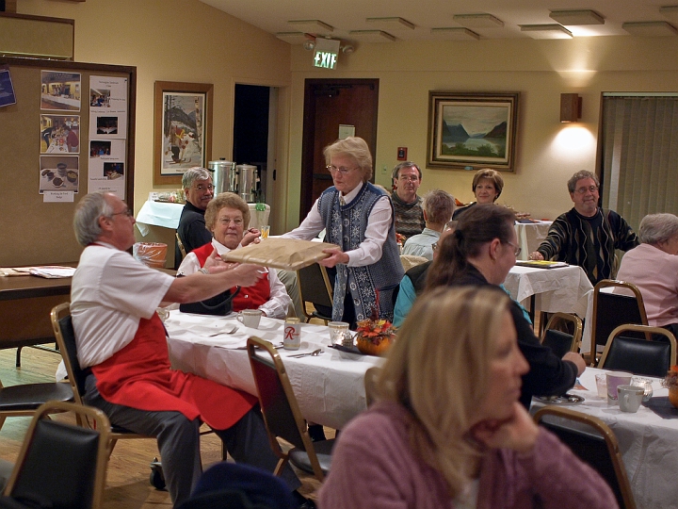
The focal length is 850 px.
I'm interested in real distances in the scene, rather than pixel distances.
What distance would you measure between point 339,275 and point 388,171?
6282 mm

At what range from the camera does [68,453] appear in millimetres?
2102

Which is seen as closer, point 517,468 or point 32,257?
point 517,468

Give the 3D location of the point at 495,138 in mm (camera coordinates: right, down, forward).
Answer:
(1763, -1307, 9562)

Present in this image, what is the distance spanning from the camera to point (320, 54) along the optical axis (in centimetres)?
1040

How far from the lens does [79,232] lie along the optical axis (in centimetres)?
310

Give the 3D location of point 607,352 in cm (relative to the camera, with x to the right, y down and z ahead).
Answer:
(109, 39, 343)

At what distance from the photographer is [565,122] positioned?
906 centimetres

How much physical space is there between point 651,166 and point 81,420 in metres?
7.02

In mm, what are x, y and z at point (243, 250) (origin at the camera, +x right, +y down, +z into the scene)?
(-384, -17, 3418)

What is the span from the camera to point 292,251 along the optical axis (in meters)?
3.35

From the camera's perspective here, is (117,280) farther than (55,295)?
No

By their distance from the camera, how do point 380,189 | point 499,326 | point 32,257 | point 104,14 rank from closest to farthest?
point 499,326 → point 380,189 → point 32,257 → point 104,14

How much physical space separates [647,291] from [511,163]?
5091 millimetres

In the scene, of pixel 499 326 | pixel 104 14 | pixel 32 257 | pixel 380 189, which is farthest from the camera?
pixel 104 14

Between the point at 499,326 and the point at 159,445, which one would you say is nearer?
the point at 499,326

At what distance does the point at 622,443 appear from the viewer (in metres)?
2.58

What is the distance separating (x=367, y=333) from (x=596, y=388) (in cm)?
83

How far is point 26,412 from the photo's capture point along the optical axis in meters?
3.30

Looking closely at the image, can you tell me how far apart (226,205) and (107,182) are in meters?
1.35

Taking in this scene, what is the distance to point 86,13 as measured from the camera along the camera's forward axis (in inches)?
341

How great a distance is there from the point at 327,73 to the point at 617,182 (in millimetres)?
3924

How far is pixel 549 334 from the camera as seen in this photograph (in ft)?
11.0
